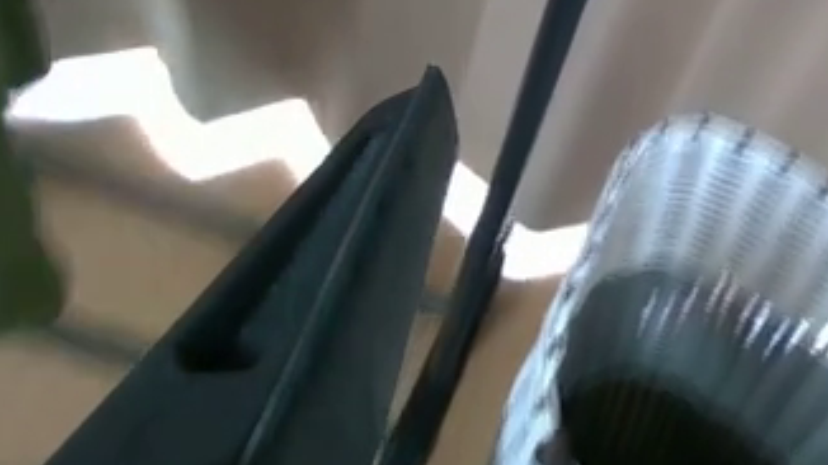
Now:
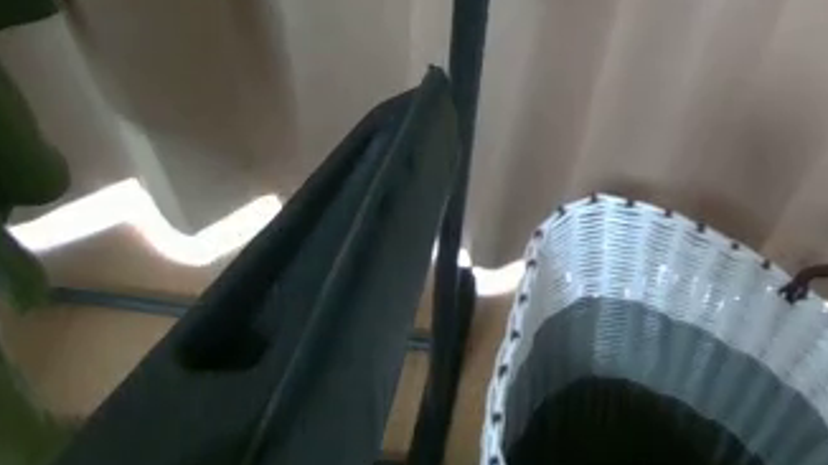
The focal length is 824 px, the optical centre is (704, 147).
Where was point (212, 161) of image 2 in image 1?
[245, 53]
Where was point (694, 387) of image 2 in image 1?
[761, 404]
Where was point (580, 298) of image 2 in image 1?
[643, 270]
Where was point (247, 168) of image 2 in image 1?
[281, 70]
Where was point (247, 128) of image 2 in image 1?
[294, 10]
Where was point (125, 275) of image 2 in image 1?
[116, 159]
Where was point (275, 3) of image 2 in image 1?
out of view
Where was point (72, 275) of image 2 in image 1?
[56, 146]
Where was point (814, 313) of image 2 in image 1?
out of view
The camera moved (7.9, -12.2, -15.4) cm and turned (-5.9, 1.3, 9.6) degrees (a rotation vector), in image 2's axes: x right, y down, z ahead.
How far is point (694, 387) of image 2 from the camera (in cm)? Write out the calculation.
In image 1: (761, 404)
Lens distortion: small
Corrected for the turn = (761, 404) rotated by (5.9, -1.3, -9.6) degrees = (775, 302)
Disparity in y = 302 - 387 = -85 px
Pixels from centre = 302 - 147 = 155 px
Depth = (focal length * move down - pixels from centre * move ahead) / disparity = (824 * (-12.2) - 155 * (-15.4)) / (-85) = (-10052.8 - (-2387)) / (-85) = -7665.8 / (-85) = 90.2 cm
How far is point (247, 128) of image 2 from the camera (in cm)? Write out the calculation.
In image 1: (294, 10)
Lens distortion: small
Corrected for the turn = (294, 10) rotated by (5.9, -1.3, -9.6) degrees = (238, -6)
Disparity in y = -6 - 128 = -134 px
Pixels from centre = -6 - 147 = -153 px
Depth = (focal length * move down - pixels from centre * move ahead) / disparity = (824 * (-12.2) - (-153) * (-15.4)) / (-134) = (-10052.8 - 2356.2) / (-134) = -12409 / (-134) = 92.6 cm
